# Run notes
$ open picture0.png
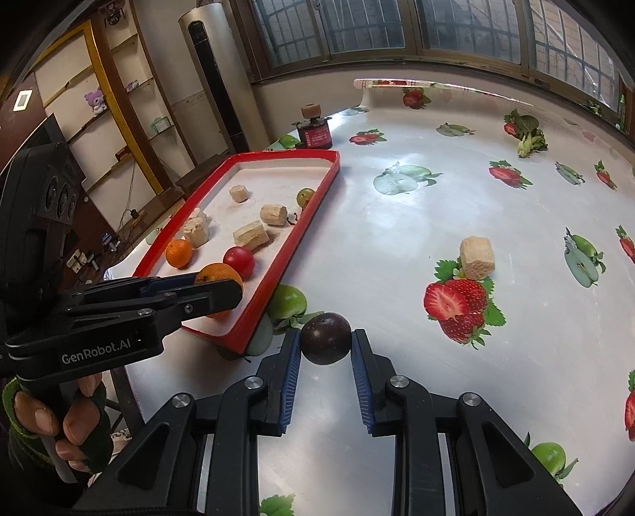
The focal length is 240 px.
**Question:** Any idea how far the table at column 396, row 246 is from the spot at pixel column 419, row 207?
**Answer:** 7.0 centimetres

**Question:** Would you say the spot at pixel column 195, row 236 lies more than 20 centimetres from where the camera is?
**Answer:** yes

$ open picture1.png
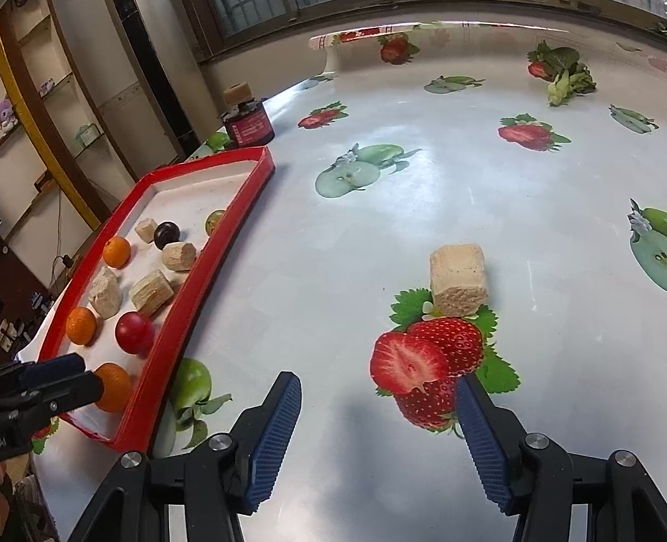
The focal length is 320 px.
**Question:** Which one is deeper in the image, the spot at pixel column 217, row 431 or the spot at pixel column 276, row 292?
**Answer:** the spot at pixel column 276, row 292

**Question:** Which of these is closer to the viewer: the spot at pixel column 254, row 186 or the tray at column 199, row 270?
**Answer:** the tray at column 199, row 270

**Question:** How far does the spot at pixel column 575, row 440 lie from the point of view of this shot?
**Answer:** 9.9 centimetres

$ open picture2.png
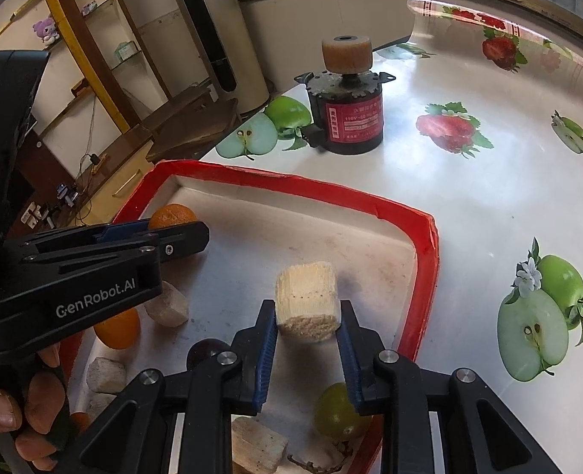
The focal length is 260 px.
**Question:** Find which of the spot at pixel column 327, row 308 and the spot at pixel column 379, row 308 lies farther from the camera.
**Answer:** the spot at pixel column 379, row 308

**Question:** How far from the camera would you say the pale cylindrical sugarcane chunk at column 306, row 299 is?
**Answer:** 10.7 centimetres

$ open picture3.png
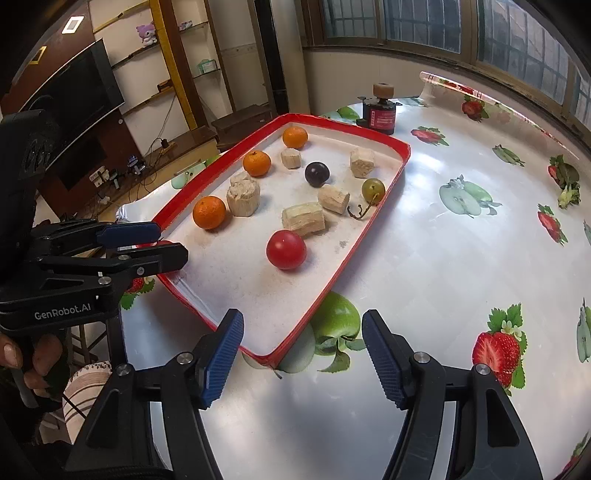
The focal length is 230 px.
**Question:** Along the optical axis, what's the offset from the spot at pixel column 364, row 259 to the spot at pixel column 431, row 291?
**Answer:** -2.8 centimetres

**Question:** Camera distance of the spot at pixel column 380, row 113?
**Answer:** 29.8 centimetres

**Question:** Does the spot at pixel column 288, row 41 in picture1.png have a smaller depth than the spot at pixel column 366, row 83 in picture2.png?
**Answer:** no

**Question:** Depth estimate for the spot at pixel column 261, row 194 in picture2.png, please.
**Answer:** 16.9 centimetres

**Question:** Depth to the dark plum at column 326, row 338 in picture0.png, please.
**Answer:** 11.2 centimetres

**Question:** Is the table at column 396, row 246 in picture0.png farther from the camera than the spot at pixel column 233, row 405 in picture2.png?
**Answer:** yes

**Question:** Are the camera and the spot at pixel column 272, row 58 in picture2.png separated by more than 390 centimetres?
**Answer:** no

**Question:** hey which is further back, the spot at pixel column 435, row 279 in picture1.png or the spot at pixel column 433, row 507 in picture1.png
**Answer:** the spot at pixel column 435, row 279 in picture1.png

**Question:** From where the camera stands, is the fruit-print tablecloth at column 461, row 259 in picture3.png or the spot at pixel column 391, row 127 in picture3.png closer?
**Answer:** the fruit-print tablecloth at column 461, row 259 in picture3.png

